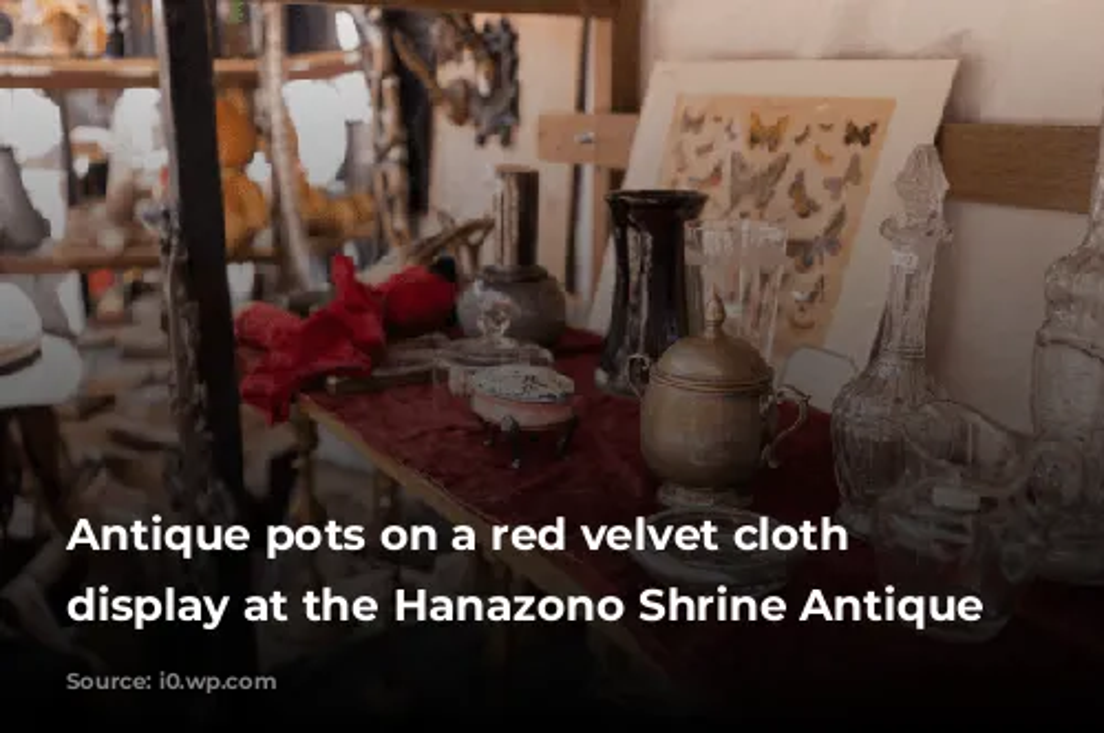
Say the depth of the glass decanter located at (x=895, y=349). Measure in m.
Approx. 1.25 m.
The glass decanter located at (x=895, y=349), the dark metal vase located at (x=645, y=279): bigger?
The glass decanter.
